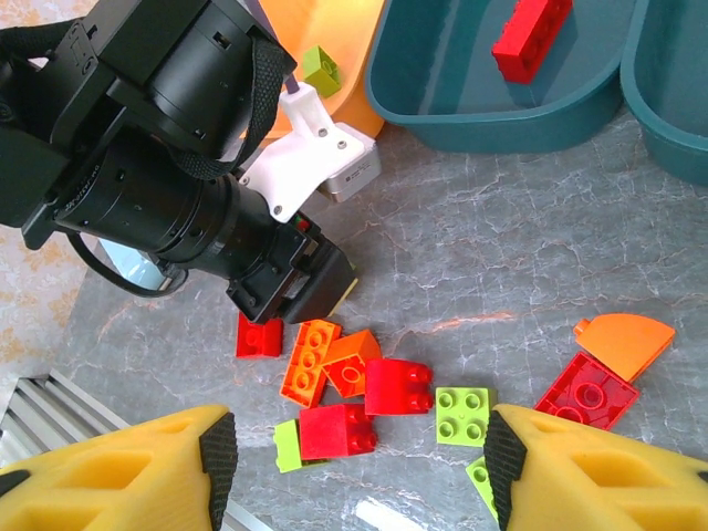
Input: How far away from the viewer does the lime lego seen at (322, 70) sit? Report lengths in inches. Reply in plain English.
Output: Estimated at 15 in.
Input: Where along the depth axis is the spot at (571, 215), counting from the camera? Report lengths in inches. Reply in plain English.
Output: Depth: 10 in.
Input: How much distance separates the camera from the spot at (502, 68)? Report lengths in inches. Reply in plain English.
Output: It's 12 in away.
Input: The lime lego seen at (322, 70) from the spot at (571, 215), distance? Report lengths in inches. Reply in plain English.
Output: Estimated: 10 in.
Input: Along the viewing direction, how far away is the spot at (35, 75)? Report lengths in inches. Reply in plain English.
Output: Looks like 7 in.
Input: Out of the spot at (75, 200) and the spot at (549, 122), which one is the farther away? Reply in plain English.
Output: The spot at (549, 122), it's more distant.
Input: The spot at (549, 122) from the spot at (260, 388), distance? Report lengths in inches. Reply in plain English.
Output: About 11 in.
